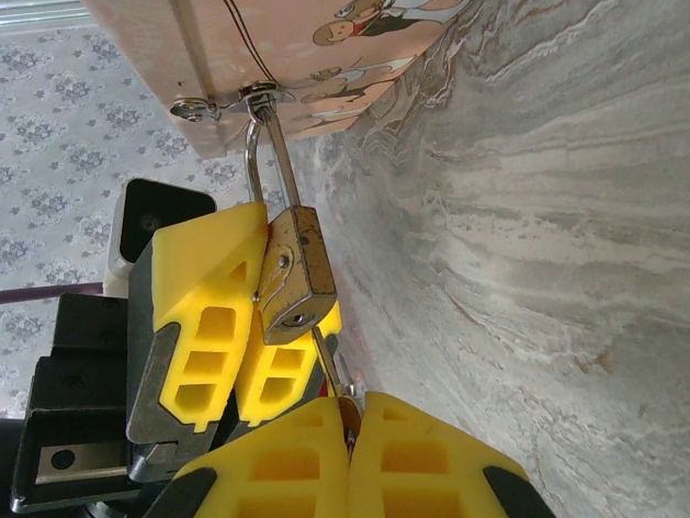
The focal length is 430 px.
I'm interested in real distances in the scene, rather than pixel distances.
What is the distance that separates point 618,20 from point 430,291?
0.124m

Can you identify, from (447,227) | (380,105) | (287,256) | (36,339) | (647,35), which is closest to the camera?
(647,35)

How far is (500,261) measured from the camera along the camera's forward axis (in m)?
0.125

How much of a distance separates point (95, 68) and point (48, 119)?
0.357ft

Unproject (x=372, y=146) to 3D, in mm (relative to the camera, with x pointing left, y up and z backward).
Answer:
(-14, 56, -214)

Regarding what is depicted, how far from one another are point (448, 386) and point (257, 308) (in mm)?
110

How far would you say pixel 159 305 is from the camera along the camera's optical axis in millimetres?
108

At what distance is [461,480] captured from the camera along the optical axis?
2.37 inches

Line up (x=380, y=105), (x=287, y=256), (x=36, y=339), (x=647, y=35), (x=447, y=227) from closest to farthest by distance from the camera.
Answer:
(x=647, y=35), (x=287, y=256), (x=447, y=227), (x=380, y=105), (x=36, y=339)

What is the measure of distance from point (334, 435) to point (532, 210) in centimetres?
7.2

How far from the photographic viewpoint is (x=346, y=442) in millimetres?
72

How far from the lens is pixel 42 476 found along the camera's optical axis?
12.3cm

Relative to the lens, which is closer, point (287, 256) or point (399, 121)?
point (287, 256)

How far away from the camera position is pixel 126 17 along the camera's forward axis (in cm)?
7.7

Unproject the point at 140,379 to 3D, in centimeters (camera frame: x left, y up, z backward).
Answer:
(5.3, -3.1, -11.1)

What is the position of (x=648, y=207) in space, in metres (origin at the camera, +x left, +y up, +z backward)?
(-0.053, 0.009, -0.074)

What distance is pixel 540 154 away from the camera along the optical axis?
98 mm

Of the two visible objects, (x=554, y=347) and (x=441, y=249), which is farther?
(x=441, y=249)

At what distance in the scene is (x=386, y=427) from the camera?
0.250ft

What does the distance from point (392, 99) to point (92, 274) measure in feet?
2.058

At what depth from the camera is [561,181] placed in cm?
9.4
